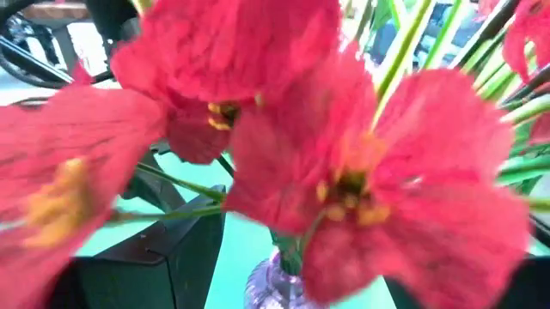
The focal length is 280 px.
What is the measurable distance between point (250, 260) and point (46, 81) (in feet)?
1.406

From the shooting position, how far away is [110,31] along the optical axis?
8.73 inches

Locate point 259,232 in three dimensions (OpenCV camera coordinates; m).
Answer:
(-0.016, 0.095, 0.333)

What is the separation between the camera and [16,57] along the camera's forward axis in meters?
0.407

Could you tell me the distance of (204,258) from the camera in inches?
3.11

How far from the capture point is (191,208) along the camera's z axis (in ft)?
0.268

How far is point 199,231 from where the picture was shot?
0.244 ft

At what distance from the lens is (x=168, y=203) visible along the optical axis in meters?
0.197

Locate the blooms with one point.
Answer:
(345, 172)

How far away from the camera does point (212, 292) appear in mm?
269

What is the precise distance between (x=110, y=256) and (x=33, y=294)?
0.023 metres

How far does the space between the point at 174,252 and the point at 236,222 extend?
0.949ft

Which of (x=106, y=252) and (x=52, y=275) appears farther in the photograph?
(x=106, y=252)

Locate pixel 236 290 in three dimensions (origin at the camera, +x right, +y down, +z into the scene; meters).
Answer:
(-0.036, 0.135, 0.271)

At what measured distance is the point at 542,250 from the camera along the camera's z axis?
34.3cm
